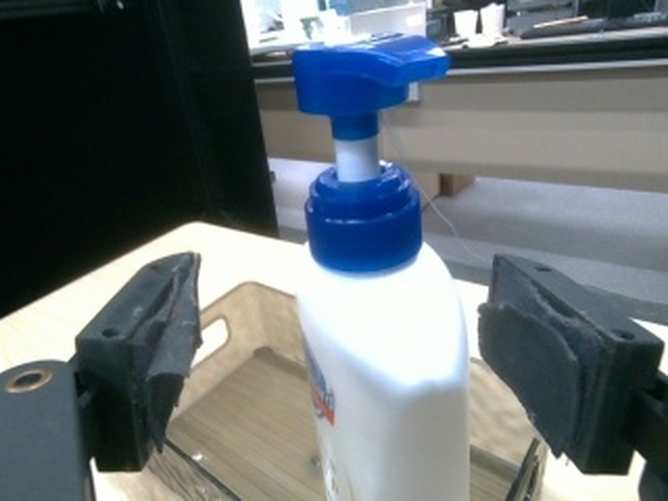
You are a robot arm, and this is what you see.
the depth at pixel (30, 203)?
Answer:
46.2 inches
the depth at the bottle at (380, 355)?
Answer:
4.9 inches
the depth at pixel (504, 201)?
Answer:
88.8 inches
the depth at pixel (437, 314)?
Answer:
5.1 inches
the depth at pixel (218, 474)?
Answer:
12.6 inches
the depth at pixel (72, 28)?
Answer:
46.5 inches
